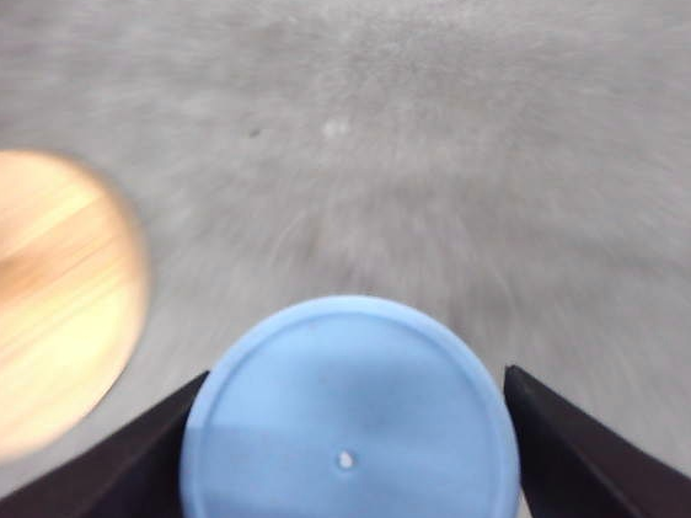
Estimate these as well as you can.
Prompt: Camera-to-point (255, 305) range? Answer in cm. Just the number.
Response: 26.1

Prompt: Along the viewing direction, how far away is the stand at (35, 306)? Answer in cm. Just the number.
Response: 26.1

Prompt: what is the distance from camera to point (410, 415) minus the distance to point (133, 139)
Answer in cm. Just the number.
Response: -19.6

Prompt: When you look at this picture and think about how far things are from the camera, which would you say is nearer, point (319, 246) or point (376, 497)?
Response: point (376, 497)

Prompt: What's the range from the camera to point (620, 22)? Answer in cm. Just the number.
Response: 26.4

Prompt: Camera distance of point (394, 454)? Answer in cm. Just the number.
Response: 9.0

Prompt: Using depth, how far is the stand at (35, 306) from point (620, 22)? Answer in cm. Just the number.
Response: 30.6

